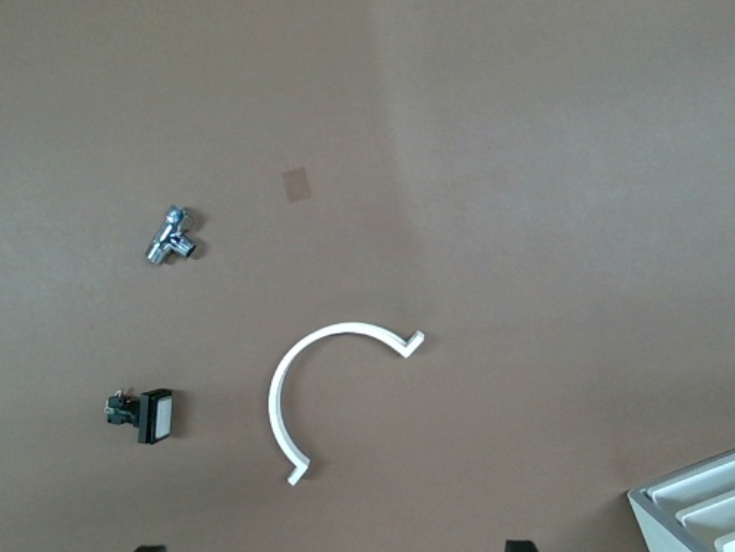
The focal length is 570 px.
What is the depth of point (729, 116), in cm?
54.5
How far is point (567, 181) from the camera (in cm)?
55.3
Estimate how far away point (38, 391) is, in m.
0.581
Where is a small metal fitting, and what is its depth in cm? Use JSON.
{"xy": [170, 238], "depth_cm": 55.0}
